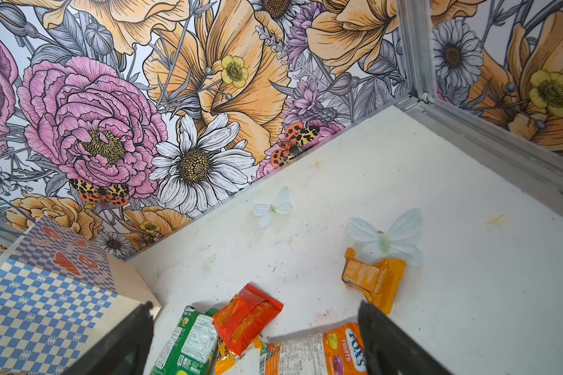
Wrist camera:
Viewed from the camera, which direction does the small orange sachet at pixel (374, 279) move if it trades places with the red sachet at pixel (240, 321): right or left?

Left.

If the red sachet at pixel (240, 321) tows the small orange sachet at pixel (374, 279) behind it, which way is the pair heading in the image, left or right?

Left.

